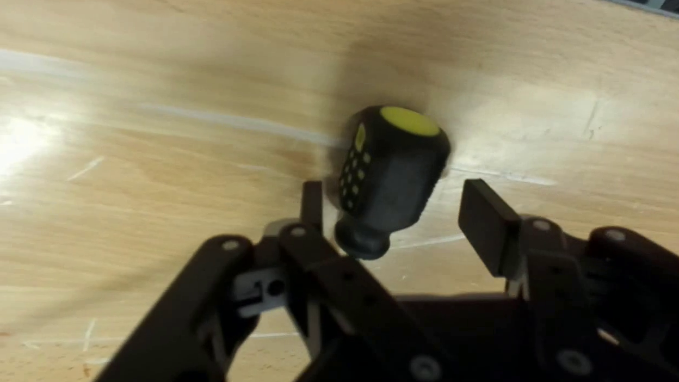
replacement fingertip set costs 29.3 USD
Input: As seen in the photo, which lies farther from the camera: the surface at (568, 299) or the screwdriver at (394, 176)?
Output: The screwdriver at (394, 176)
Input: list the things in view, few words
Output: black and yellow handle, gripper fingers, wooden surface
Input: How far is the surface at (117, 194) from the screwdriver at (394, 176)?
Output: 107 mm
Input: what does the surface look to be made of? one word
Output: wood
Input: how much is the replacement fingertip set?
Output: 29.3 USD
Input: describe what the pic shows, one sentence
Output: A black gripper is open around a stubby black and yellow tool handle lying on a scuffed light wooden surface.
